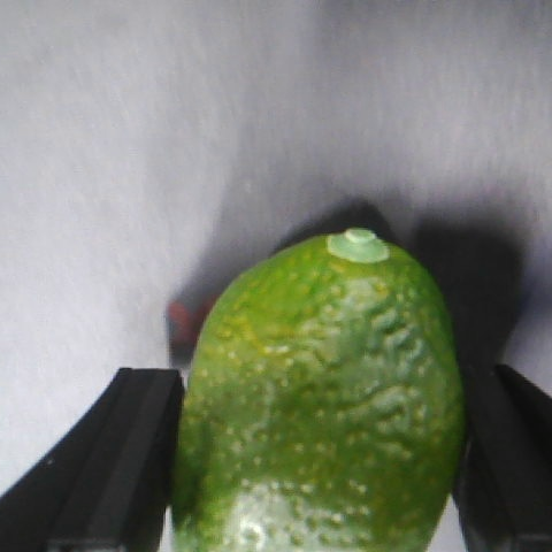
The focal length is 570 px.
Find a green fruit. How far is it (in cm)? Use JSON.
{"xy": [321, 436], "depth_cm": 9.0}
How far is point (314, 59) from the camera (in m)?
0.108
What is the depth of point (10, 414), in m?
0.144
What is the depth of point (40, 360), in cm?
13.8
